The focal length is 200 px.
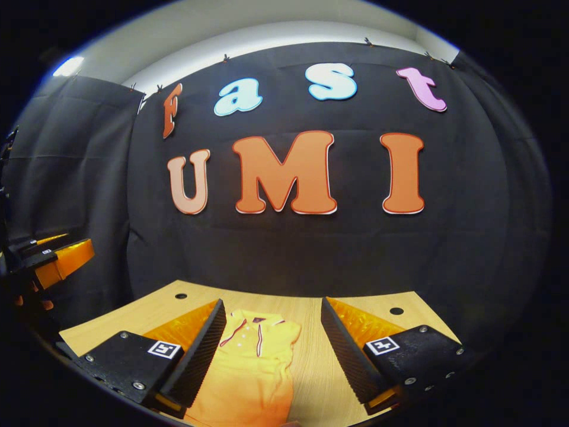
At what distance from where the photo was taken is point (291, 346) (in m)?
0.359

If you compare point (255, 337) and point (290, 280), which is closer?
point (255, 337)

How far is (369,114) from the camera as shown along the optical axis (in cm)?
52.0

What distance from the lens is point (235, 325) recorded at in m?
0.442

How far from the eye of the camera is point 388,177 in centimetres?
53.7

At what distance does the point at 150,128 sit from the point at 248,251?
2.823ft

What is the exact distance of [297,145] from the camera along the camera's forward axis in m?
0.582

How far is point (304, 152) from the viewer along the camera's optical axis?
58.1 cm

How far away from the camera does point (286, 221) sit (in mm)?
629

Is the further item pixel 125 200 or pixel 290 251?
pixel 125 200

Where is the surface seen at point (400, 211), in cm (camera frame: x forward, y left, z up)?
(54.1, -37.8, 1.1)

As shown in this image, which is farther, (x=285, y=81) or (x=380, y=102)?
(x=285, y=81)

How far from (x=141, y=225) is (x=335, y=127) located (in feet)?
3.139

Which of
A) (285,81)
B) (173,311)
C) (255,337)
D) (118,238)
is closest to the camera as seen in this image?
(255,337)

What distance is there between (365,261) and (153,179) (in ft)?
3.189

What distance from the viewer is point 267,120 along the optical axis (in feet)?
1.968

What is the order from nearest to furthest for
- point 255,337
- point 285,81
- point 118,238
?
1. point 255,337
2. point 285,81
3. point 118,238

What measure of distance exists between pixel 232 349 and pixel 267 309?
0.240 meters

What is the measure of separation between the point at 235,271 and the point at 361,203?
0.547 meters

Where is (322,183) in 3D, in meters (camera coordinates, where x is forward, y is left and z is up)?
(0.583, -0.120, 0.106)

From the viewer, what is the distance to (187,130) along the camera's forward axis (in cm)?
68.6

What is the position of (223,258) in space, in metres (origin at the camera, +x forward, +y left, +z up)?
(0.708, 0.238, -0.200)

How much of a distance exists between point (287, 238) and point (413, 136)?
606 millimetres
